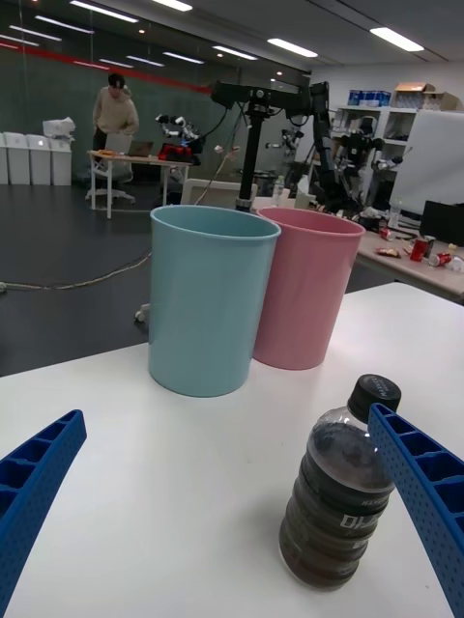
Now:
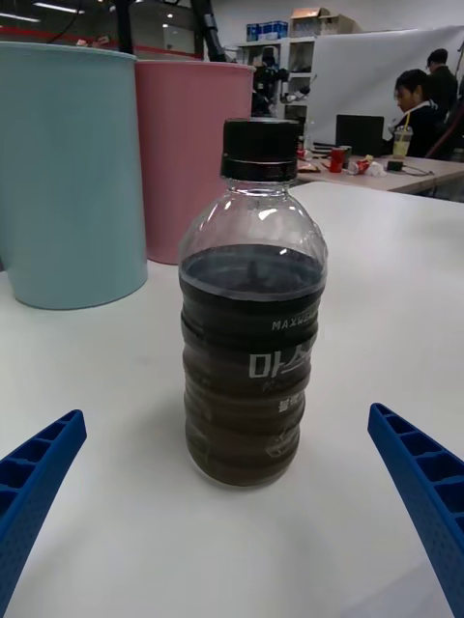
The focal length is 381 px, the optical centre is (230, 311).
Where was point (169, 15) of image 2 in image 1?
[279, 74]
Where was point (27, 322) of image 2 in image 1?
[161, 401]
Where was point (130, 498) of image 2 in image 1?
[242, 575]
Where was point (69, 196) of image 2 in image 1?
[215, 324]
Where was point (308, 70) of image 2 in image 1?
[404, 138]
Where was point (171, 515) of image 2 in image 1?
[268, 596]
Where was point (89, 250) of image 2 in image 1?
[217, 359]
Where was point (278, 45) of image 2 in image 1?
[378, 113]
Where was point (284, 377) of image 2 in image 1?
[361, 530]
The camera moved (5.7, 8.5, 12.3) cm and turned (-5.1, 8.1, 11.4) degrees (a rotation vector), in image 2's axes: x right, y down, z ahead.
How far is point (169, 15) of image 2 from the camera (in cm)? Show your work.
In image 1: (279, 74)
Lens distortion: small
Without the rotation = (279, 74) rotated by (5.1, -8.1, -11.4) degrees = (172, 24)
Shift in y = 24 - 15 = 9 px, too small to triangulate
Depth by eye ≈ 682.5 cm
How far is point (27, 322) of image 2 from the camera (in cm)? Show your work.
In image 1: (161, 401)
Lens distortion: small
Without the rotation = (161, 401) rotated by (5.1, -8.1, -11.4) degrees = (122, 386)
Shift in x = 122 - 27 = 95 px
Pixels from centre = 122 - 230 = -108 px
Depth = (focal length * move right - pixels from centre * move ahead) / shift = (381 * 5.7 - (-108) * 12.3) / 95 = (2171.7 - (-1328.4)) / 95 = 3500.1 / 95 = 36.8 cm
